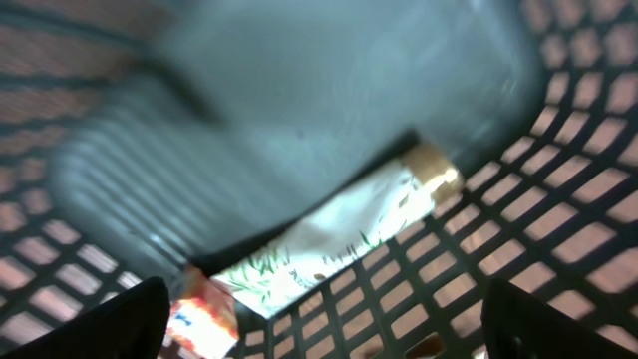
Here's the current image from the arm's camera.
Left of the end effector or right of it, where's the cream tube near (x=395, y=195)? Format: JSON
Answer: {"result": "right"}
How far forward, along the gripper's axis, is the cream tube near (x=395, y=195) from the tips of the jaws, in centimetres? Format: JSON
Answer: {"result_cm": 14}
